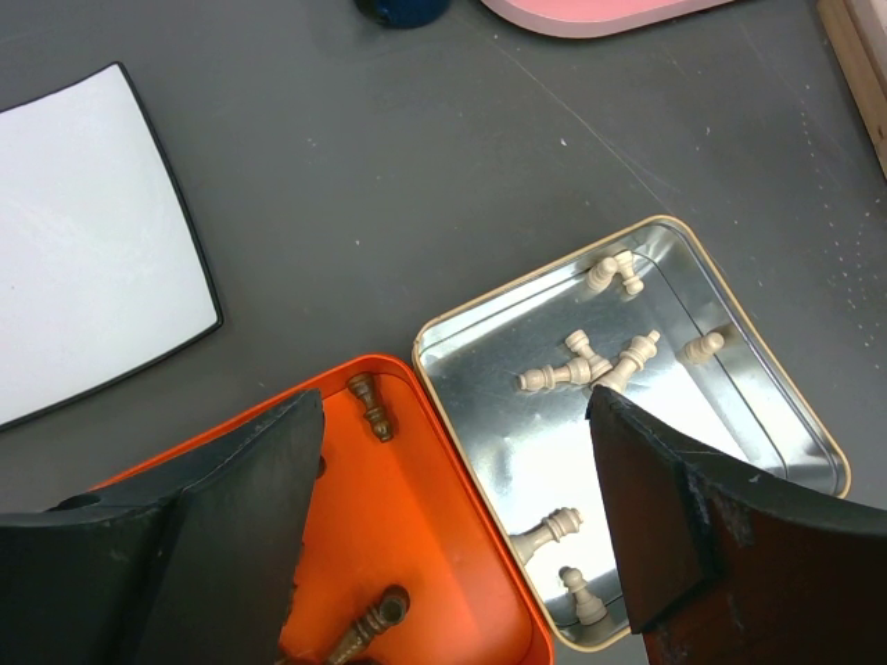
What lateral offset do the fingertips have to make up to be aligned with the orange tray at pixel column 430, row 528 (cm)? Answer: left by 1.3 cm
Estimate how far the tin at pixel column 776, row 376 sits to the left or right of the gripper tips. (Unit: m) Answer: right by 0.180 m
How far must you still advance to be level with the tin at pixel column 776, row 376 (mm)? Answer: 96 mm
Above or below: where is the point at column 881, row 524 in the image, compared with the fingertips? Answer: below
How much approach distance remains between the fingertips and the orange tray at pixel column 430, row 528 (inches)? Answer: 1.3 in
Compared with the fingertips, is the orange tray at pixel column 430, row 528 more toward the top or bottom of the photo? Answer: bottom
